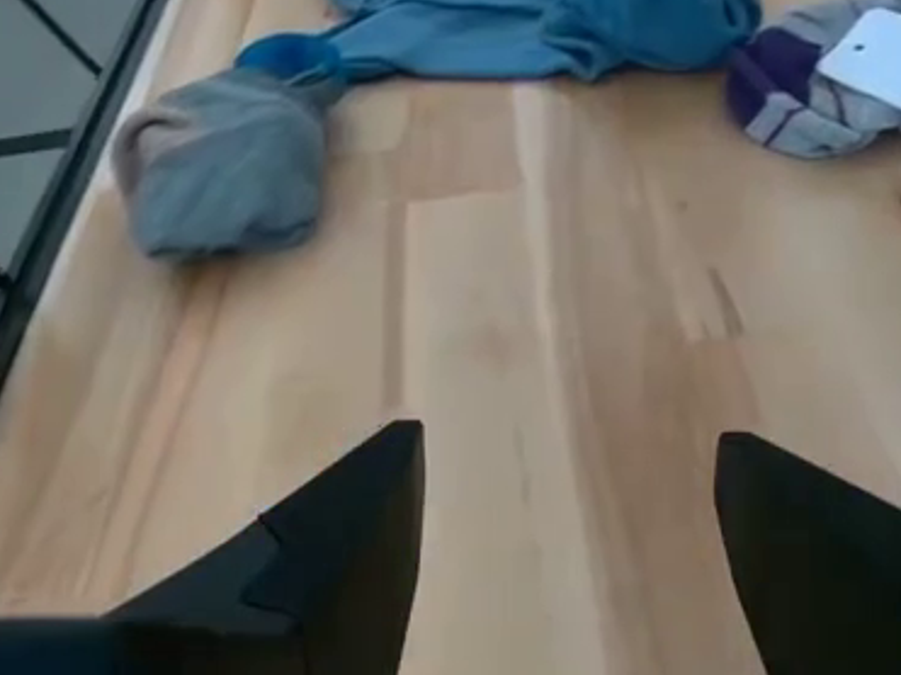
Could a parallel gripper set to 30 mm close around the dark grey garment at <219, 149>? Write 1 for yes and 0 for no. 0
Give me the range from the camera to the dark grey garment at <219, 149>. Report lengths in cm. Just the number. 27.2
